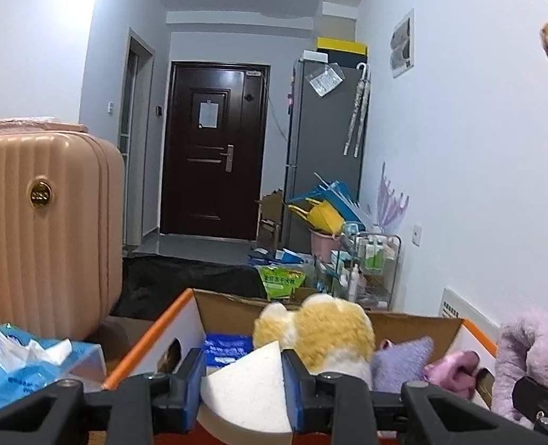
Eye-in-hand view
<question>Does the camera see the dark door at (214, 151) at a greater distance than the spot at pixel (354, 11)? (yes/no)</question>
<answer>yes</answer>
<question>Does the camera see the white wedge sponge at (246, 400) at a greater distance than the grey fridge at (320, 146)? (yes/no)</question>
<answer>no</answer>
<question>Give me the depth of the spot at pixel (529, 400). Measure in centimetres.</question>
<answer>15.4 centimetres</answer>
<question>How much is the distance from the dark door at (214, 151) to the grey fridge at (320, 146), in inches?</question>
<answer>78.5 inches</answer>
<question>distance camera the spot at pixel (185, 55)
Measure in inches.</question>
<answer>172.1 inches</answer>
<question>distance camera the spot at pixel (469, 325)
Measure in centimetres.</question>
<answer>40.6 centimetres</answer>
